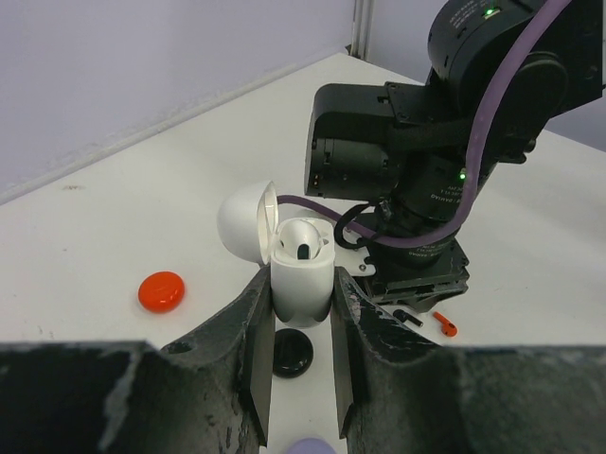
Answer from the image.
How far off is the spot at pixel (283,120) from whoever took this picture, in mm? about 666 millimeters
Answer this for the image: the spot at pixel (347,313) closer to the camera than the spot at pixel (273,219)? yes
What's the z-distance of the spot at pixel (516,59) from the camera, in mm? about 158 millimeters
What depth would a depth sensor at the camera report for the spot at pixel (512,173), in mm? about 566 millimeters
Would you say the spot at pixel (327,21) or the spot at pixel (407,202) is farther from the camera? the spot at pixel (327,21)
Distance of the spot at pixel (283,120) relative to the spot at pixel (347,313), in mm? about 611 millimeters
